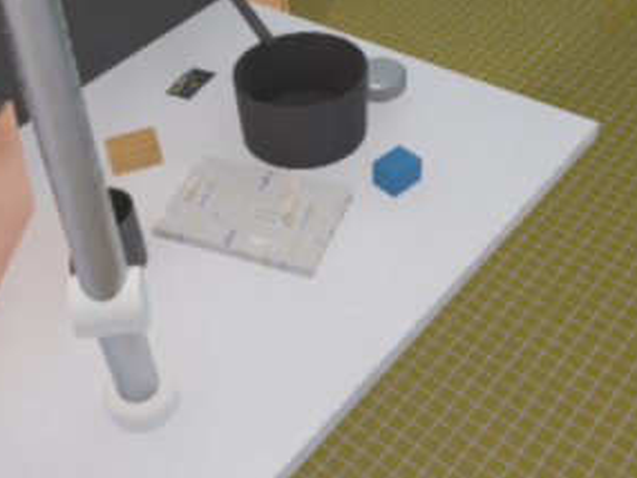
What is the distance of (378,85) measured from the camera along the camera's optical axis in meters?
1.273

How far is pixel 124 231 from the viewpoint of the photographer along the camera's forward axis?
100.2 cm

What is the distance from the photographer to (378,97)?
128.5 cm

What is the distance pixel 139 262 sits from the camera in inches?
41.60

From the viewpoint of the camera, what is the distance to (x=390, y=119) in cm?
126.7

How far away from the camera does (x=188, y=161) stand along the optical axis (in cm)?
122.2

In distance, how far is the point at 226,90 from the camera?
1.347m

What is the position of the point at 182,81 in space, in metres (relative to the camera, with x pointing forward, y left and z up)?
(1.372, 0.235, 0.273)

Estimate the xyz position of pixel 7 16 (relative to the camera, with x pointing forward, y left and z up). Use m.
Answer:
(0.600, 0.243, 0.175)

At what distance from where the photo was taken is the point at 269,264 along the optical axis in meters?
1.062

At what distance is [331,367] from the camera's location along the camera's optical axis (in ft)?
3.137
